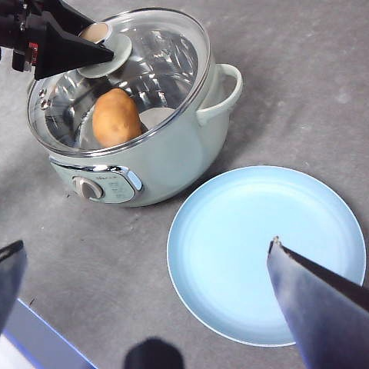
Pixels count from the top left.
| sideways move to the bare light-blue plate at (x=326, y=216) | 19.5 centimeters right. |
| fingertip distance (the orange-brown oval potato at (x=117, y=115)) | 32.8 centimeters. |
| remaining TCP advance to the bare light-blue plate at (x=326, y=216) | 22.4 centimeters. |
